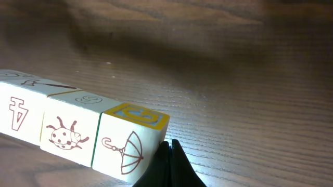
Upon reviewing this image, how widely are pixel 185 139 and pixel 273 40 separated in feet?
0.43

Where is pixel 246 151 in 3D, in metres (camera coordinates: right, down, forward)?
(0.081, 0.059, 0.167)

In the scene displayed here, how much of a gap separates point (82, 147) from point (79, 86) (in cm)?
14.0

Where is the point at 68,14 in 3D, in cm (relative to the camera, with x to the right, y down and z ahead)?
(-12.3, -9.9, 21.2)

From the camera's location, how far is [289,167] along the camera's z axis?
0.16 meters

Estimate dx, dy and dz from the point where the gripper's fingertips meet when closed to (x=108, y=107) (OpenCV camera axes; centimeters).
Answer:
(-3.3, -2.6, 0.5)

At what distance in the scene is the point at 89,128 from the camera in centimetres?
8.8

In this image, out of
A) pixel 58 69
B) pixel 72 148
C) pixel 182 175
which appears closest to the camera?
pixel 182 175

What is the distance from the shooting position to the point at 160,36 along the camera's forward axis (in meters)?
0.18

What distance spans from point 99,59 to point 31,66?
105 millimetres

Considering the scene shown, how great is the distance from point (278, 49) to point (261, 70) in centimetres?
2.4

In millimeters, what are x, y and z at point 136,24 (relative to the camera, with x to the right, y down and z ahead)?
(-32, -77, 191)

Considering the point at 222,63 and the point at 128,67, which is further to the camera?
the point at 128,67

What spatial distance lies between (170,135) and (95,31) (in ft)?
0.50

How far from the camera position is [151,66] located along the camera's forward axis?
188 mm

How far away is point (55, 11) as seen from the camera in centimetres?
21.6

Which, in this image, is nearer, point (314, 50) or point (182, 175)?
point (182, 175)

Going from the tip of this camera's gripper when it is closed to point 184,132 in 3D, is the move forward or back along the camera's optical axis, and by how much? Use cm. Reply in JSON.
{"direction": "forward", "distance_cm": 8.6}

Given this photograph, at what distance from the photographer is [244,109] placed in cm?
16.7

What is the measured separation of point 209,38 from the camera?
173mm

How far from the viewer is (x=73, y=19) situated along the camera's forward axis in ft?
0.69

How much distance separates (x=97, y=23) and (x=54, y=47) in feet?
0.22

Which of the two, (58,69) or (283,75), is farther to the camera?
(58,69)

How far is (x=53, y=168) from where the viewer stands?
0.726ft

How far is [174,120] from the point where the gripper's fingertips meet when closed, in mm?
89

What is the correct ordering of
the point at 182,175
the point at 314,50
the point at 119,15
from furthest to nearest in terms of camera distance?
the point at 119,15 > the point at 314,50 > the point at 182,175

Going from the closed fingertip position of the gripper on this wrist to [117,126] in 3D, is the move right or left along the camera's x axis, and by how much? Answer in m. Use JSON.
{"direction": "left", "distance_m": 0.024}
